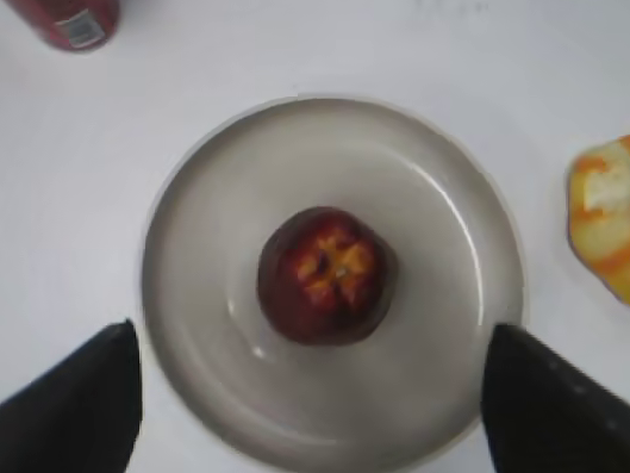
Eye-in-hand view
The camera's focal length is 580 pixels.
Relative to the camera, the apple at 326,275 sits at a depth of 10.7 inches.
The plate at 441,242 has a depth from the camera of 13.5 inches.
The distance from the camera to the surface at 404,240 comes out to 13.7 inches.
The straight-line distance between the apple at 326,275 and the plate at 441,242 is 3.9 inches.
From the look of it, the surface at 229,462 is 13.6 inches from the camera.
Along the camera's viewing axis, the surface at 230,185 is 13.9 inches out.
Measured from the camera, the surface at 577,405 is 3.5 inches away.
